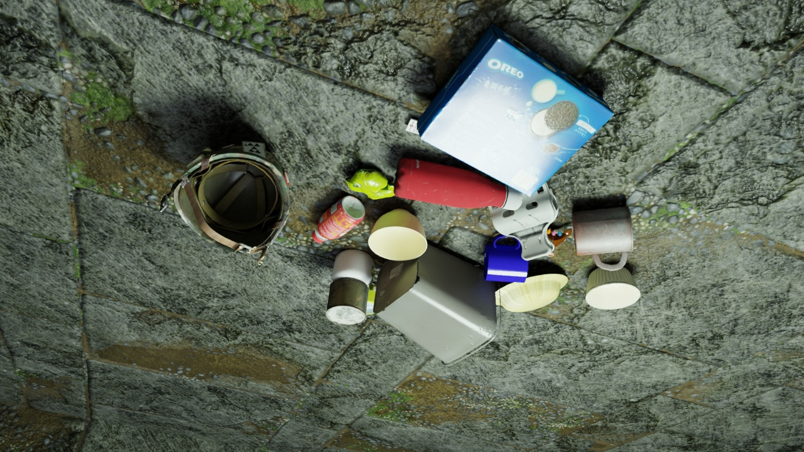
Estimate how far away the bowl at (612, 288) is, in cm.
130.0
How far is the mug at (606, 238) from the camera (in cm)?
112.0
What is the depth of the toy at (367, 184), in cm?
110.3
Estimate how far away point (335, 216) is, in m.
1.155
